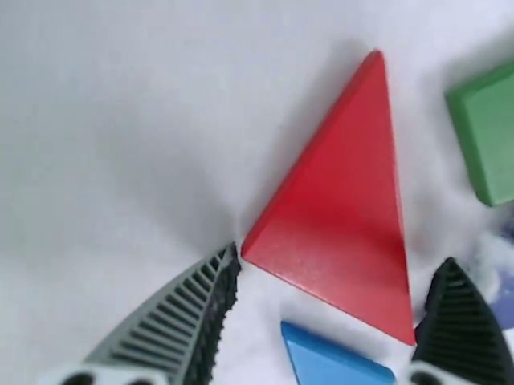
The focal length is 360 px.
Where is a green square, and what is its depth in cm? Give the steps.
Location: (485, 136)
Edge pixels: (479, 74), (479, 199)
Span in pixels = 199 - 74 = 125 px
Physical span ~ 3.6 cm
Distance from the camera = focal length * physical span / span in pixels = 360 * 3.6 / 125 = 10.4 cm
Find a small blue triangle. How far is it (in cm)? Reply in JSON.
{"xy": [334, 361], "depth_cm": 12.6}
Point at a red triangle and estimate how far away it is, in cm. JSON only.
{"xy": [341, 224], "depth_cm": 10.7}
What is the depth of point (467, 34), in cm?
9.4
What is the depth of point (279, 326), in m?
0.128
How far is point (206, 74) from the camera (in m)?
0.097
